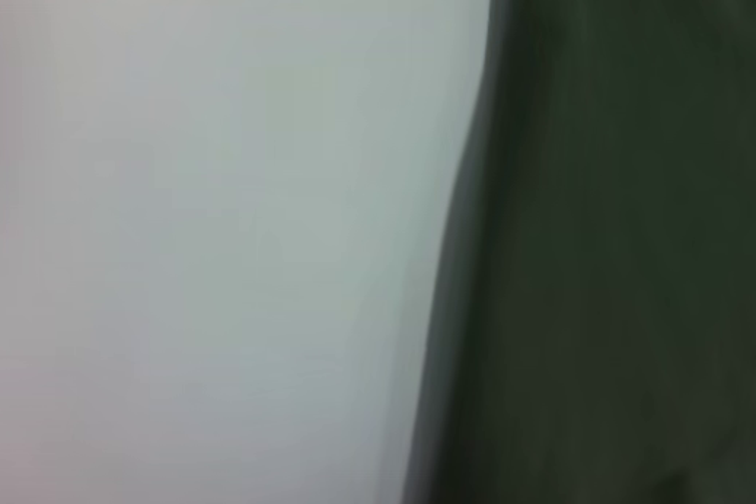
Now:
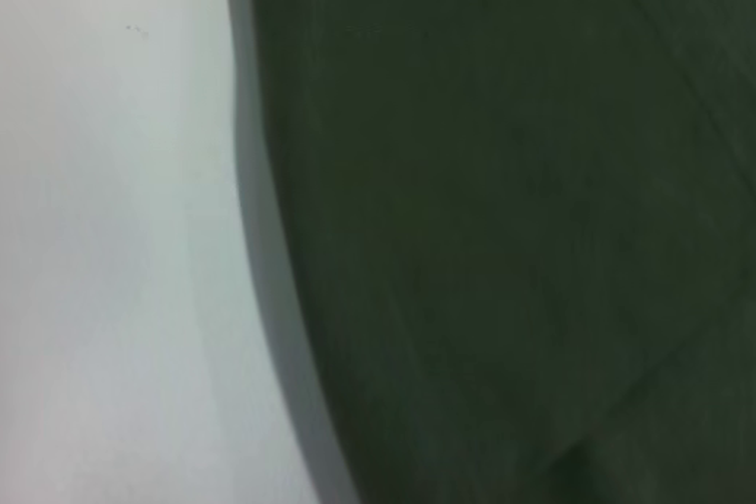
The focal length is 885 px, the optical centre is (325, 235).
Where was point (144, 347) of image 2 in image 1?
[372, 282]
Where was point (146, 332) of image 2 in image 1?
[375, 270]
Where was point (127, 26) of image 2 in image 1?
[415, 5]
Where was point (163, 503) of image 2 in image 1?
[359, 424]
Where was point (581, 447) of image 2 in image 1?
[681, 480]
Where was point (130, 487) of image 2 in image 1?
[337, 401]
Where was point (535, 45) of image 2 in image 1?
[708, 123]
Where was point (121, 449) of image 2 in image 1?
[337, 365]
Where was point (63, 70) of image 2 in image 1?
[362, 26]
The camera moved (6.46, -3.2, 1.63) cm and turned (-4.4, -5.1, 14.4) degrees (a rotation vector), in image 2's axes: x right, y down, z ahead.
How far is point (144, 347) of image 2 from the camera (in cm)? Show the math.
Match in image 1: (372, 282)
Lens distortion: small
Without the rotation = (372, 282) rotated by (4.4, 5.1, -14.4) degrees = (453, 192)
Disparity in x = 453 − 144 = 309 px
Pixels from centre = 453 − 325 = 128 px
Depth = (focal length × move right − pixels from centre × move ahead) ÷ disparity = (885 × 6.46 − 128 × 1.63) ÷ 309 = (5717.1 − 208.64) ÷ 309 = 5508.46 ÷ 309 = 17.8 cm
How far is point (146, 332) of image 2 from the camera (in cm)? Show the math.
Match in image 1: (375, 270)
Lens distortion: small
Without the rotation = (375, 270) rotated by (4.4, 5.1, -14.4) degrees = (453, 179)
Disparity in x = 453 − 146 = 307 px
Pixels from centre = 453 − 325 = 128 px
Depth = (focal length × move right − pixels from centre × move ahead) ÷ disparity = (885 × 6.46 − 128 × 1.63) ÷ 307 = (5717.1 − 208.64) ÷ 307 = 5508.46 ÷ 307 = 17.9 cm
